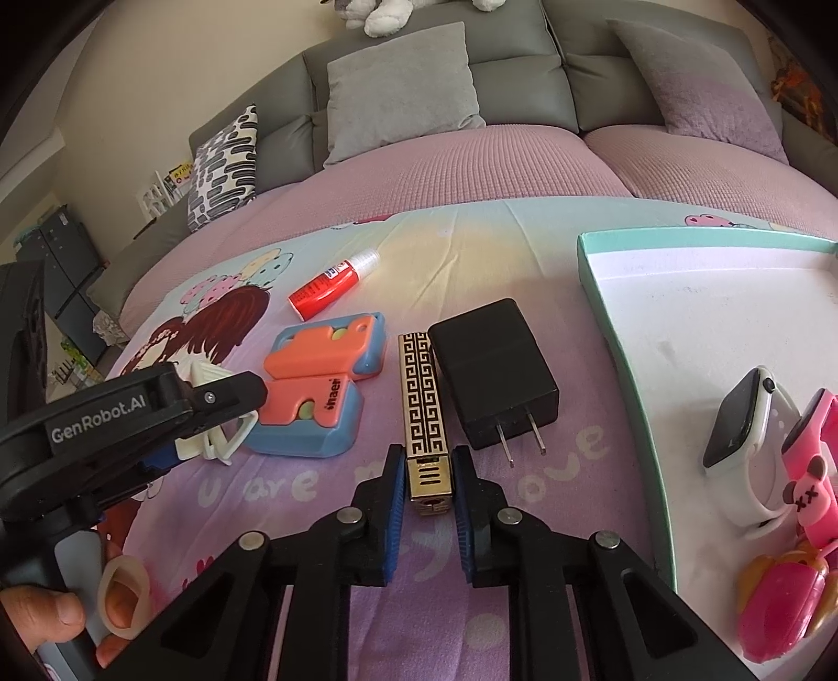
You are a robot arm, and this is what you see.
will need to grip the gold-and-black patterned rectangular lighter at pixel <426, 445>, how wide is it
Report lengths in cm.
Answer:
1.5
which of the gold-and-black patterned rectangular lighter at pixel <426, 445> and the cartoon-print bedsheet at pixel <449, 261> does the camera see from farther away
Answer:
cartoon-print bedsheet
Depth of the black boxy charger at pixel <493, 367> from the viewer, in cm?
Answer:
11.9
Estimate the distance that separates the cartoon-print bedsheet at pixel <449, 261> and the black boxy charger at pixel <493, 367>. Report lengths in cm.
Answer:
12.1
